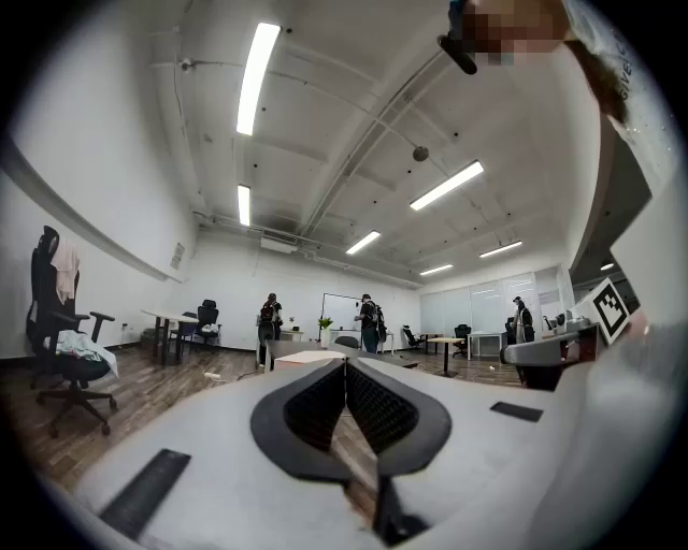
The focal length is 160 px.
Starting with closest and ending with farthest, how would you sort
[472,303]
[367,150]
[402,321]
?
[367,150]
[472,303]
[402,321]

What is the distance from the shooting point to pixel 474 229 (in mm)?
4099

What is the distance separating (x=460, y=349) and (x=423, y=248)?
3857 millimetres

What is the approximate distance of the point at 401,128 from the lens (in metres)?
1.844

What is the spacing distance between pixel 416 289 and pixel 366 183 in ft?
18.373

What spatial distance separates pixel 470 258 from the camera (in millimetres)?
5309

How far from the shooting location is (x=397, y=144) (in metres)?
2.147

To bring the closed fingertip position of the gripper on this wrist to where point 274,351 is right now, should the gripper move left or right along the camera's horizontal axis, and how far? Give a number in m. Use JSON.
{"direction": "left", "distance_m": 0.539}

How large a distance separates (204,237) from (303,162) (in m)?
3.427

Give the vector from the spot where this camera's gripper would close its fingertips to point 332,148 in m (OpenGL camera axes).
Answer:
(-0.233, 2.122, -2.151)

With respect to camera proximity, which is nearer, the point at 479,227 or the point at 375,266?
the point at 479,227

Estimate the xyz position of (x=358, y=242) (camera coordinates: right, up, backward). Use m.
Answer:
(0.284, 0.773, -3.779)

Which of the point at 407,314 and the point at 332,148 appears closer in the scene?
the point at 332,148

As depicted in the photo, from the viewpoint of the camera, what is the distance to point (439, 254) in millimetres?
5813

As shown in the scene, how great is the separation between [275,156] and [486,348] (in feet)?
24.136

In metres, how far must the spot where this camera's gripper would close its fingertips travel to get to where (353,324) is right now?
4.393

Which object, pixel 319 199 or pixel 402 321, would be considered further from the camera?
pixel 402 321

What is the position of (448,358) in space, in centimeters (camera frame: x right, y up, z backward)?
(311.6, -255.0, -415.5)

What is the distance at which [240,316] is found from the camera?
3.659 m

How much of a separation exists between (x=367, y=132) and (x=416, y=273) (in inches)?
215.10

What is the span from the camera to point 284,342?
159.3 centimetres

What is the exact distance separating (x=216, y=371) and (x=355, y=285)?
446.2 cm

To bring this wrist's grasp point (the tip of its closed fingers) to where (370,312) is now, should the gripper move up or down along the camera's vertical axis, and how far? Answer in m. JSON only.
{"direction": "down", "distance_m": 0.844}

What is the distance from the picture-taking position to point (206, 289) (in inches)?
132.74

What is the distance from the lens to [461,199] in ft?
10.198

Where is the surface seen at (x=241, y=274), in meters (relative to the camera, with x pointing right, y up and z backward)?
(-2.803, 0.010, -3.895)

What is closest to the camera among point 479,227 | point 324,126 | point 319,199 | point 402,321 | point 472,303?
point 324,126
